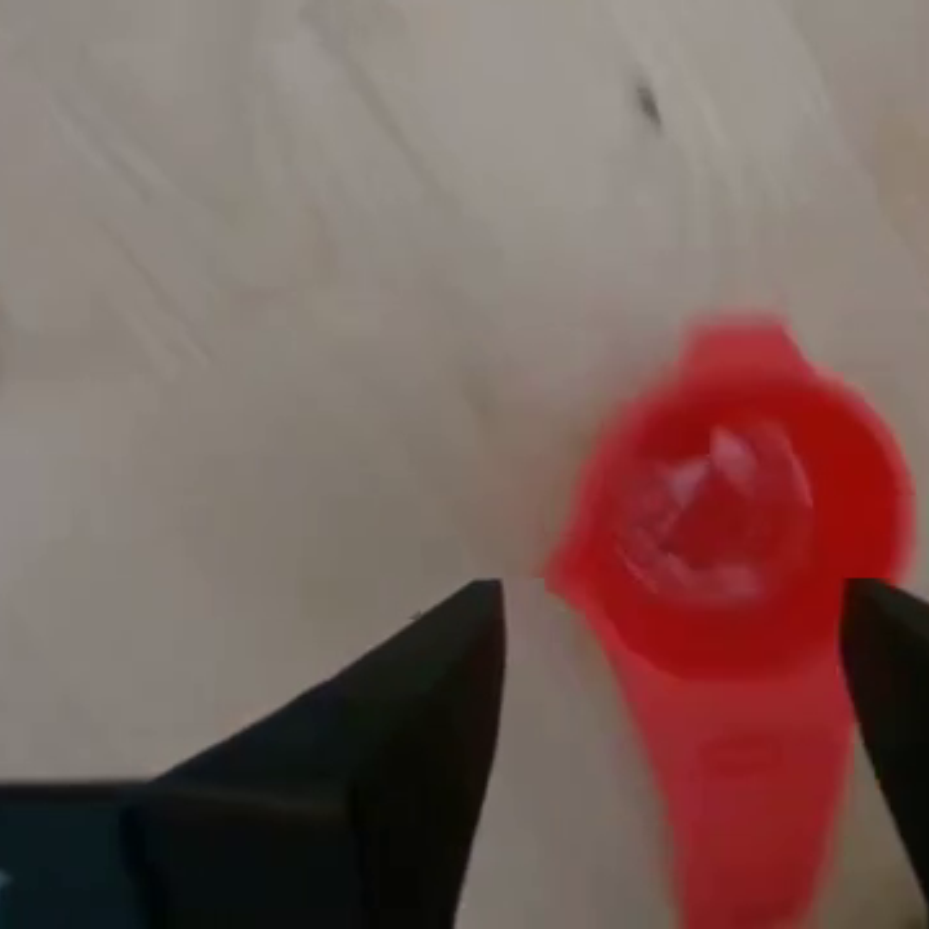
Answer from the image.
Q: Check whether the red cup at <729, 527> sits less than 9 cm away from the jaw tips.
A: yep
